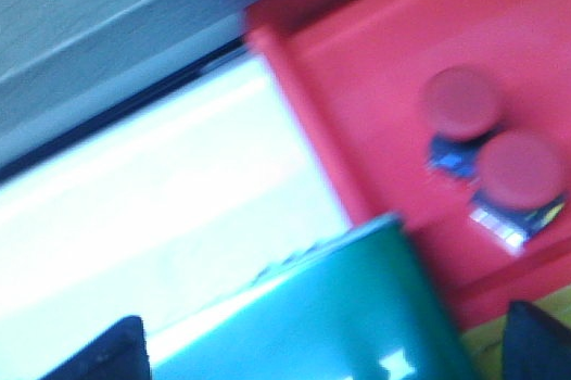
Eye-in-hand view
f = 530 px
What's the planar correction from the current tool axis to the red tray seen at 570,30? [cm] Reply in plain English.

In gripper coordinates, pointing the fingers straight at the red tray seen at 570,30 calls for a shift of 14.9 centimeters to the right and 5.4 centimeters up.

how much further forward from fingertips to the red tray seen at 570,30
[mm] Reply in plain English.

Projected onto the approach axis, the distance from the fingertips to the red tray seen at 570,30 comes to 251 millimeters.

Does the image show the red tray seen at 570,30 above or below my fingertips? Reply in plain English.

In the image, the red tray seen at 570,30 is above the fingertips.

